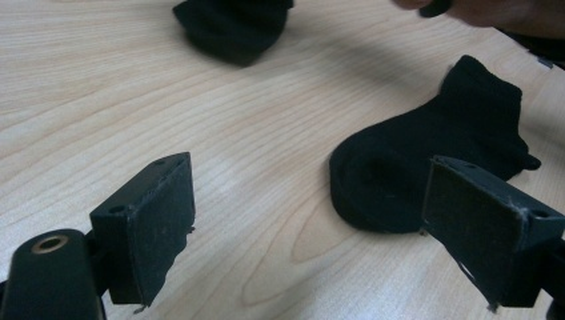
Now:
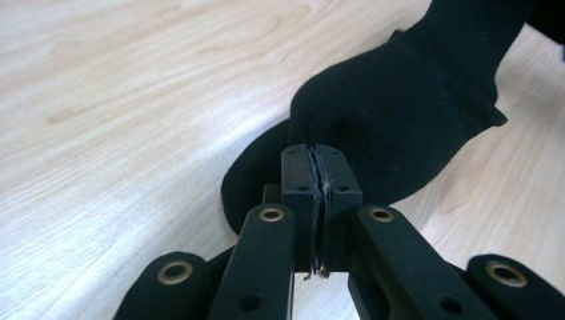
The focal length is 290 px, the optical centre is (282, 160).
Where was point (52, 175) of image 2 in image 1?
[45, 35]
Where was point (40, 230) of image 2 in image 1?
[22, 68]
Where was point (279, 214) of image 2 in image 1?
on the gripper
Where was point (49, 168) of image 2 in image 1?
[43, 30]
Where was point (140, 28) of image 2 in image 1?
out of view
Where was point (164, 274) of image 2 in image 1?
on the gripper
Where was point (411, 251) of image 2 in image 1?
on the gripper
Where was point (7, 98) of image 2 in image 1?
out of view
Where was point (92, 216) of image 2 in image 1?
[78, 70]
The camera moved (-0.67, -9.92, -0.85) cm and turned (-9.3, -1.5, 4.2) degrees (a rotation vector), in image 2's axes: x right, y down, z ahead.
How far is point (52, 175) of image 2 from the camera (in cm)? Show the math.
Same point in image 1: (45, 35)
Lens distortion: small
Without the rotation = (45, 35) rotated by (9.3, 1.5, -4.2) degrees = (28, -3)
Disparity in y = -3 - 175 = -178 px
Pixels from centre = -3 - 160 = -163 px
Depth = (focal length * move down - pixels from centre * move ahead) / disparity = (290 * (-9.92) - (-163) * (-0.85)) / (-178) = (-2876.8 - 138.55) / (-178) = -3015.35 / (-178) = 16.9 cm
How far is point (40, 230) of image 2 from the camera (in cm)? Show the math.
Same point in image 1: (22, 68)
Lens distortion: small
Without the rotation = (22, 68) rotated by (9.3, 1.5, -4.2) degrees = (12, 36)
Disparity in y = 36 - 230 = -194 px
Pixels from centre = 36 - 160 = -124 px
Depth = (focal length * move down - pixels from centre * move ahead) / disparity = (290 * (-9.92) - (-124) * (-0.85)) / (-194) = (-2876.8 - 105.4) / (-194) = -2982.2 / (-194) = 15.4 cm
